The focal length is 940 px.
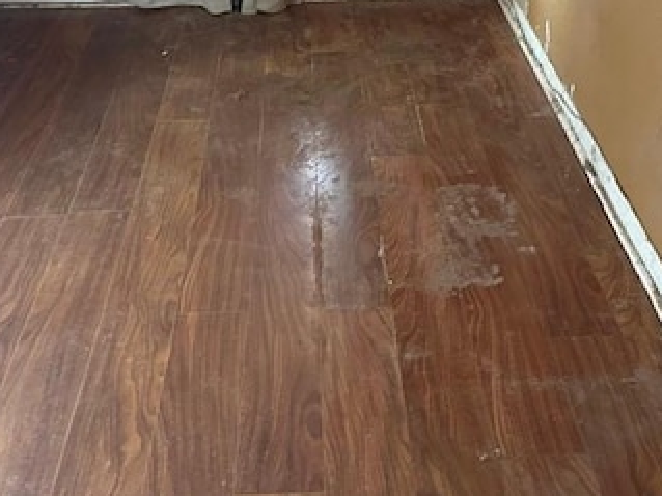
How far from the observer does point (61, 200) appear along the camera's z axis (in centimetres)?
239

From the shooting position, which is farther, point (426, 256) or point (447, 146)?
point (447, 146)

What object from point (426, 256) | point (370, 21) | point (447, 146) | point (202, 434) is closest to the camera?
point (202, 434)

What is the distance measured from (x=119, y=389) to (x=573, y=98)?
4.79 ft

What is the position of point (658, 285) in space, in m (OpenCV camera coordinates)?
(0.70, 0.08, 2.01)

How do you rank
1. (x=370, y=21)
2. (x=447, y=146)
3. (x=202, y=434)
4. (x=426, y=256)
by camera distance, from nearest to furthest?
(x=202, y=434) → (x=426, y=256) → (x=447, y=146) → (x=370, y=21)

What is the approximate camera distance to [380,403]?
5.93 ft

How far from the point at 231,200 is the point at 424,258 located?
53 cm

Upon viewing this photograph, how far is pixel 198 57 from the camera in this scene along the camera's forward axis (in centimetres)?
304

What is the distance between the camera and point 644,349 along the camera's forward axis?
1.91 m

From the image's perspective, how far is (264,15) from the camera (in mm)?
3317

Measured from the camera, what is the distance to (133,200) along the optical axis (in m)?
2.38

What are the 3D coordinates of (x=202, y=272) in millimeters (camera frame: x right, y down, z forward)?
(-288, 53, 2135)

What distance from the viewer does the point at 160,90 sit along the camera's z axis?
113 inches

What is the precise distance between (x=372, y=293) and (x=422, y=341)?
0.18m

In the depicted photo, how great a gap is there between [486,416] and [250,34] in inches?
72.5

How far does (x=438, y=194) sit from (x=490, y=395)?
681 mm

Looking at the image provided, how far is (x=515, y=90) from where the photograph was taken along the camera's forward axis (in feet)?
9.22

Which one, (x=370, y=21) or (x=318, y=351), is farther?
(x=370, y=21)

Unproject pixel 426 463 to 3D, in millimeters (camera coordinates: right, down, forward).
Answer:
(167, 374, 1695)

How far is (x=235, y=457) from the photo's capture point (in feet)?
5.63

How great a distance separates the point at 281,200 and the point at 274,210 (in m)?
0.05

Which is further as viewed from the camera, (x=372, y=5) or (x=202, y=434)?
(x=372, y=5)
